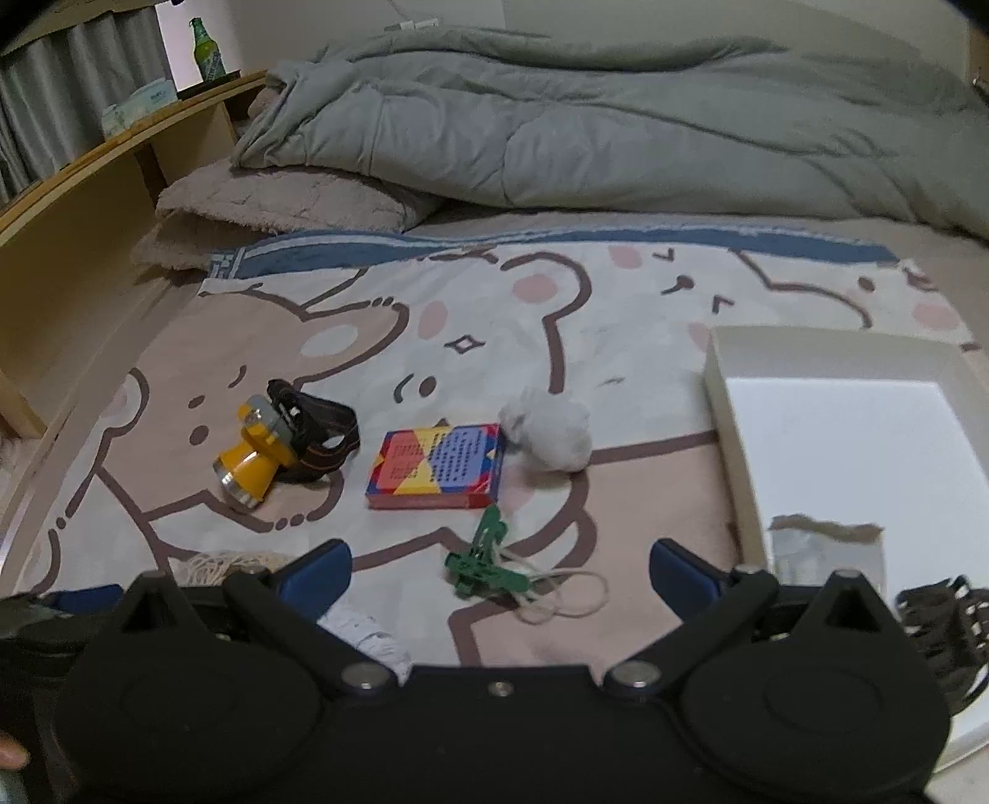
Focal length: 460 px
Which way along the image's horizontal axis does the white box near (850,428) need to go to meet the white cotton puff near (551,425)? Reply with left or right.
Left.

Does the white cotton puff come in wider than 70 mm?
No.

